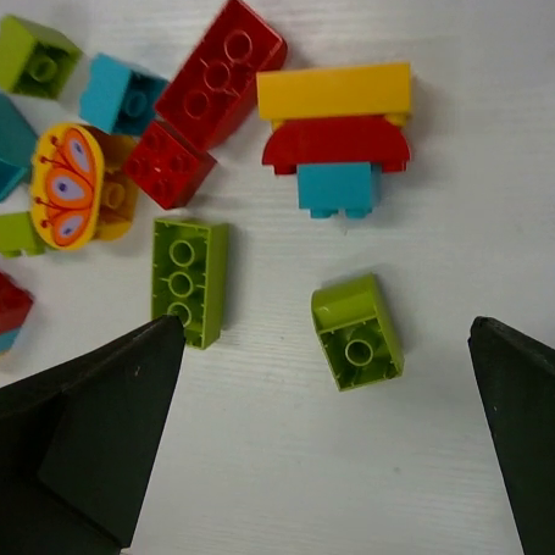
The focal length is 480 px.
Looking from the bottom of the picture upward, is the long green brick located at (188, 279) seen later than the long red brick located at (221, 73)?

no

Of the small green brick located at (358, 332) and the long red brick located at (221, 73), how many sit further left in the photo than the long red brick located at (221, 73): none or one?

none

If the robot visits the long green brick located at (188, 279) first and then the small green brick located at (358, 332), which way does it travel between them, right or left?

right

